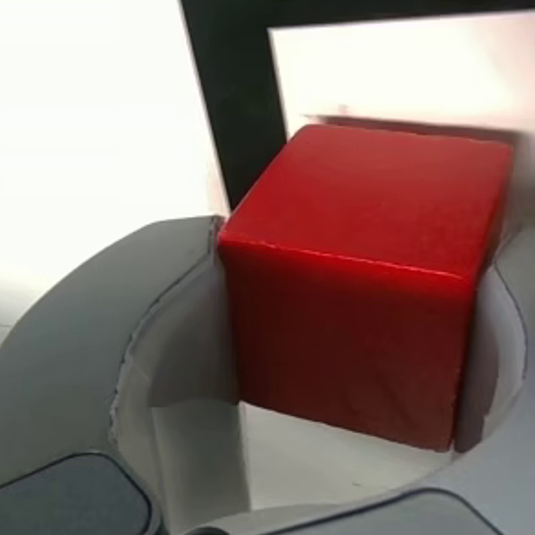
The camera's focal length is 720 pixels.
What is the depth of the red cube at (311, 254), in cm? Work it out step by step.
Actual span: about 3.8 cm
Edges: (218, 233), (477, 293)
Apparent span = sqrt((477 - 218)^2 + (293 - 233)^2) = 266 px
Depth = focal length * actual span / apparent span = 720 * 3.8 / 266 = 10.3 cm
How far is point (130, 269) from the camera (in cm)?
10.4
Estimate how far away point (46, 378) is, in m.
0.086
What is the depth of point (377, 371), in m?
0.108
